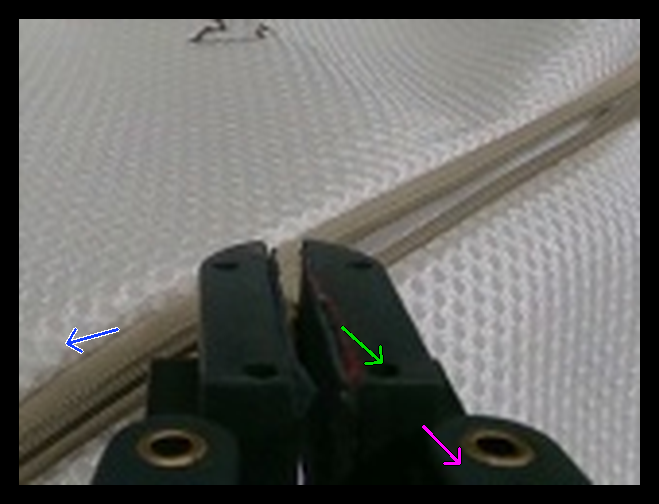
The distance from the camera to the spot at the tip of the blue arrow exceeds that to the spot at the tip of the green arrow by 49 mm.
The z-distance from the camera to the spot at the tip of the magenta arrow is 73 mm.
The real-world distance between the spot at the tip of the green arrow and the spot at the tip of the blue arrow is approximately 68 mm.
